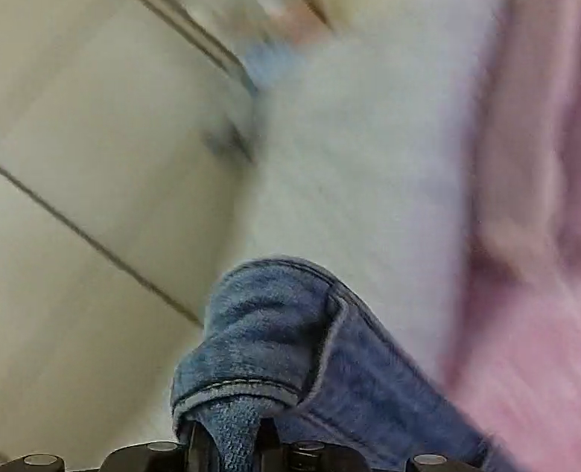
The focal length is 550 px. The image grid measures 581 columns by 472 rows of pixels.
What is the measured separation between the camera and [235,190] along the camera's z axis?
1.93m

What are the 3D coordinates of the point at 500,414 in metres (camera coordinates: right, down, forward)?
(0.238, 0.191, 0.578)

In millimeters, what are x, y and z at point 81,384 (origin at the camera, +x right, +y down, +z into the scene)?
(-689, 486, 1736)

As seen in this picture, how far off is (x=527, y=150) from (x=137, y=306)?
1457mm

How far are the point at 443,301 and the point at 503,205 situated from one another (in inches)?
5.26

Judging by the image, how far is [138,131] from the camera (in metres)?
1.82

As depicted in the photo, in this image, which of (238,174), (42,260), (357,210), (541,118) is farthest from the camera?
(238,174)

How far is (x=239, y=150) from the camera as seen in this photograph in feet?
5.24

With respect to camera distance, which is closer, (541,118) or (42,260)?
(541,118)

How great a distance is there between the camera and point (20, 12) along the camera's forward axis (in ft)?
5.46

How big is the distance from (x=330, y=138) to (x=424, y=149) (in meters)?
0.21

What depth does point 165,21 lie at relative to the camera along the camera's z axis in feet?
6.08

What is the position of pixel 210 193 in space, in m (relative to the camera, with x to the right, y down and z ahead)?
(-0.268, -0.144, 1.900)

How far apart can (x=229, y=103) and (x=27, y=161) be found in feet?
2.26

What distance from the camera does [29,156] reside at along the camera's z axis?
1691 millimetres

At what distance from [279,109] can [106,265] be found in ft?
3.19

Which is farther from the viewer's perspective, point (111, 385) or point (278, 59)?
point (111, 385)

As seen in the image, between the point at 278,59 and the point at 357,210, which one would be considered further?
the point at 278,59

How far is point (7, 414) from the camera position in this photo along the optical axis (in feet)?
5.38

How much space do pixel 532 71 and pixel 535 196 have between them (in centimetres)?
17.0

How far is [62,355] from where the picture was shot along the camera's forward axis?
171.8cm

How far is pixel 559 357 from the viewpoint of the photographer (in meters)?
0.57

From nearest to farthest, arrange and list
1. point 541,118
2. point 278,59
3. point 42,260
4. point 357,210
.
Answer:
point 541,118
point 357,210
point 278,59
point 42,260
